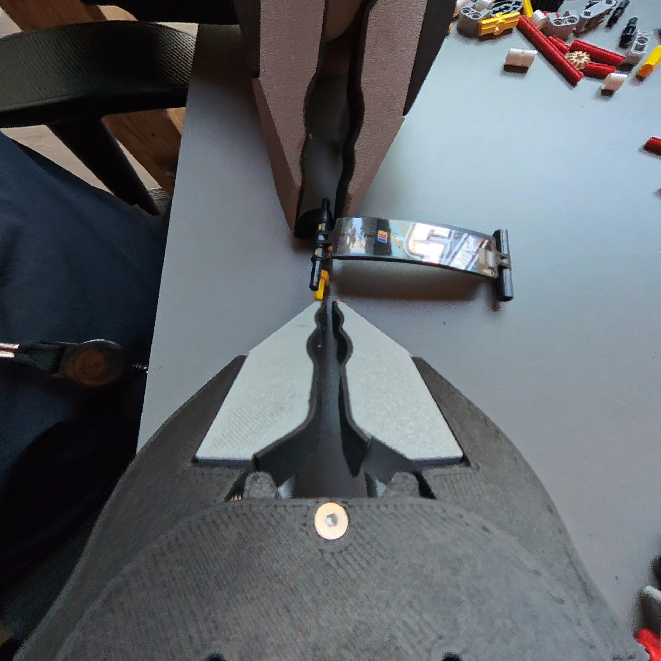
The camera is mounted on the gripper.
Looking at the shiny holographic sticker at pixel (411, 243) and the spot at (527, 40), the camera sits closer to the shiny holographic sticker at pixel (411, 243).
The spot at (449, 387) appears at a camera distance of 8.4 cm.
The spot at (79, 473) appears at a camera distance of 18.6 cm.
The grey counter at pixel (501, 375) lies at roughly 13.8 cm from the camera.
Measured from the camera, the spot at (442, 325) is 14.7 cm away.
